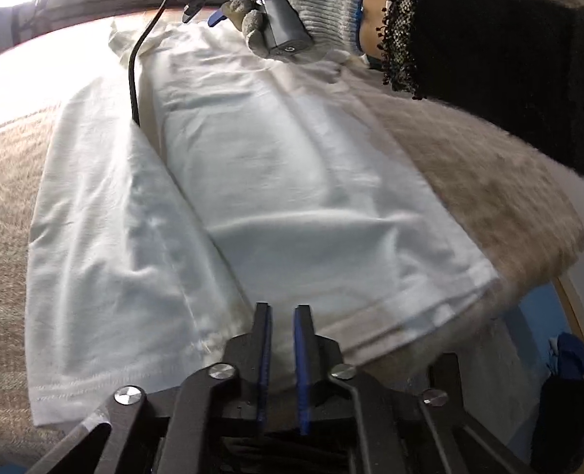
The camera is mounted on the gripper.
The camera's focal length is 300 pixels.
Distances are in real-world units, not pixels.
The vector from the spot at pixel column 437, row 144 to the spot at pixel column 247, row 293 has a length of 29.4 centimetres.
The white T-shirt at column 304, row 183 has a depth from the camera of 20.2 centimetres.
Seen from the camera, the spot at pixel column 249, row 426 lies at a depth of 6.4 centimetres.
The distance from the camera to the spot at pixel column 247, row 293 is 14.7 centimetres.
